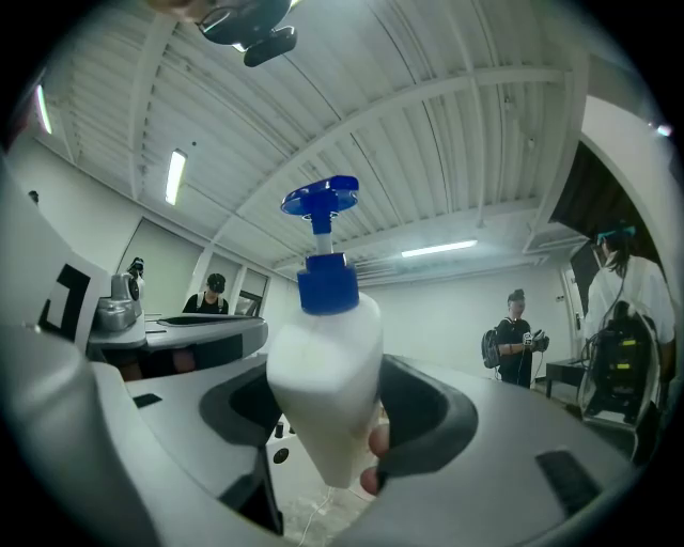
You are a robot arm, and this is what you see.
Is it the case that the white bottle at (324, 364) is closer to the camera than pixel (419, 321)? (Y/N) Y
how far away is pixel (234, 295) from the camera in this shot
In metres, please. It's roughly 3.35 metres from the lens.
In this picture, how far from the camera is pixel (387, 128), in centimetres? Roughly 116 centimetres from the viewpoint.
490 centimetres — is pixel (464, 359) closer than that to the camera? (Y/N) Y
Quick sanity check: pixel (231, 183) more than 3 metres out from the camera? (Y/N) N
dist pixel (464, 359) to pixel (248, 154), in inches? That's roughly 182 inches.
